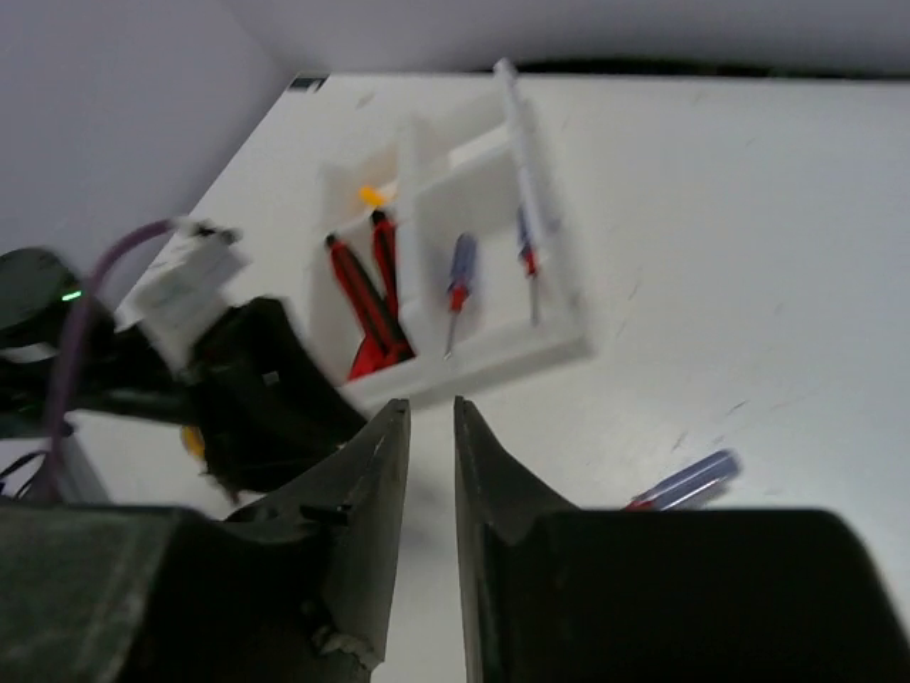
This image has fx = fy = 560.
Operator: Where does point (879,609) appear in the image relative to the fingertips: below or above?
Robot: below
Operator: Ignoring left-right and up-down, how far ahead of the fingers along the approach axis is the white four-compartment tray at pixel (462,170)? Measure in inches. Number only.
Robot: 14.2
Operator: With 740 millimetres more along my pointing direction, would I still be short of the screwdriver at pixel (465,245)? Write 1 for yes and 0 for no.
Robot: 0
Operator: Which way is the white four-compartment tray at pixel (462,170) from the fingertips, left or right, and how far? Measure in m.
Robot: 0.011 right
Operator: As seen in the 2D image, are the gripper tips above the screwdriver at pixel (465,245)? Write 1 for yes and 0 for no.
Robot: 0
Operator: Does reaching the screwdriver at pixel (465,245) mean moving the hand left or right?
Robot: right
